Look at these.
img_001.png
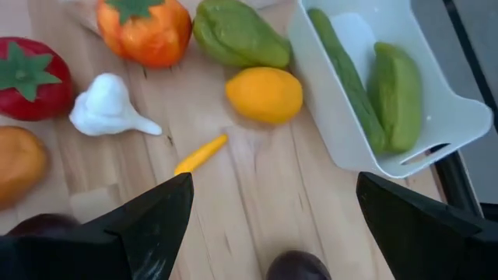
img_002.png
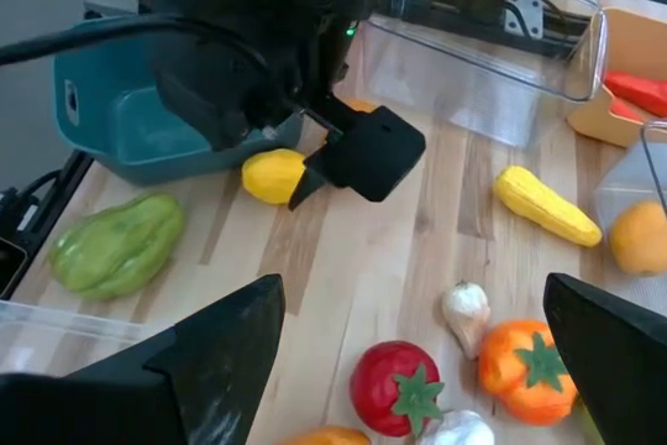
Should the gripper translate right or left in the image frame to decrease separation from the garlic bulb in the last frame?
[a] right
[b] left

a

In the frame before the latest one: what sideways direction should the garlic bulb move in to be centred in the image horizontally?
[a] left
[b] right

b

